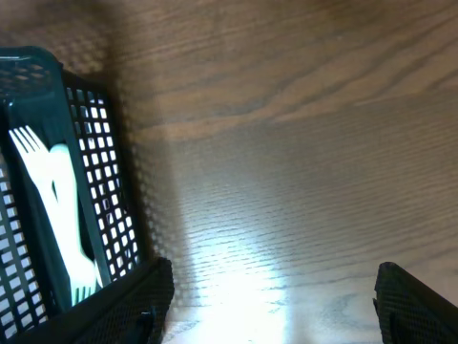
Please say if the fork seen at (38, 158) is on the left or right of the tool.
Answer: left
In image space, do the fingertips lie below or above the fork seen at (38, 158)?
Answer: below
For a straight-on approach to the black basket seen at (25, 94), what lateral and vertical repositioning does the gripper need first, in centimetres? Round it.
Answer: left by 22 cm, up by 2 cm
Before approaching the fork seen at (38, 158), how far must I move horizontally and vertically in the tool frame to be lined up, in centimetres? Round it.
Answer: left by 22 cm, down by 4 cm
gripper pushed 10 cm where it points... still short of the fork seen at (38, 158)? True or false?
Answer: true
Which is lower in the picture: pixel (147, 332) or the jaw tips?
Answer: pixel (147, 332)
